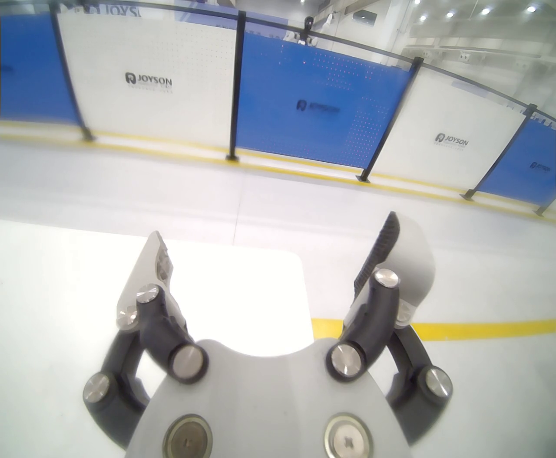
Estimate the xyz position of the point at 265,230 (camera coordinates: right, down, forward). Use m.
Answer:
(-0.045, 0.066, 1.458)

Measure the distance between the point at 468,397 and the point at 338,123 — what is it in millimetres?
2077

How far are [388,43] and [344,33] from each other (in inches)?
15.37

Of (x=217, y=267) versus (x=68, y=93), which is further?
(x=68, y=93)

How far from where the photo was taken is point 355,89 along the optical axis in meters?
1.753

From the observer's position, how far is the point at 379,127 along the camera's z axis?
6.428 ft

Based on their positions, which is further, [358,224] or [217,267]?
[358,224]

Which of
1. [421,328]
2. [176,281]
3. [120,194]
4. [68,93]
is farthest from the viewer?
[68,93]

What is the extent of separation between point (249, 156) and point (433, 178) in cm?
215.2

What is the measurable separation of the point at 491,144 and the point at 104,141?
156.81 inches

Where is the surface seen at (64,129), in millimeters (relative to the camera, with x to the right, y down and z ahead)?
(-2114, -942, 2002)

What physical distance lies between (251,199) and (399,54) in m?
1.734

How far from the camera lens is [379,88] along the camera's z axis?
174.8cm

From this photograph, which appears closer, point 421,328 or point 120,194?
point 421,328

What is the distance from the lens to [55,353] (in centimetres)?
28.0

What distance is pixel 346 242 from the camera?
1499mm

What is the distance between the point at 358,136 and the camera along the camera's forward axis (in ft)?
6.624

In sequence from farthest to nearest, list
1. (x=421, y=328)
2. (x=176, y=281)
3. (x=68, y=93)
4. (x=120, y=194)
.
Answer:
(x=68, y=93)
(x=120, y=194)
(x=421, y=328)
(x=176, y=281)

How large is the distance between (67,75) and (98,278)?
2.424 meters

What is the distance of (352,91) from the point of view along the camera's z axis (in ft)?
5.790

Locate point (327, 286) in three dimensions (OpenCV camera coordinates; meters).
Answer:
(0.326, 0.383, 1.214)

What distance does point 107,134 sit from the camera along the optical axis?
2033 millimetres

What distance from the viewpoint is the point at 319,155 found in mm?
2143
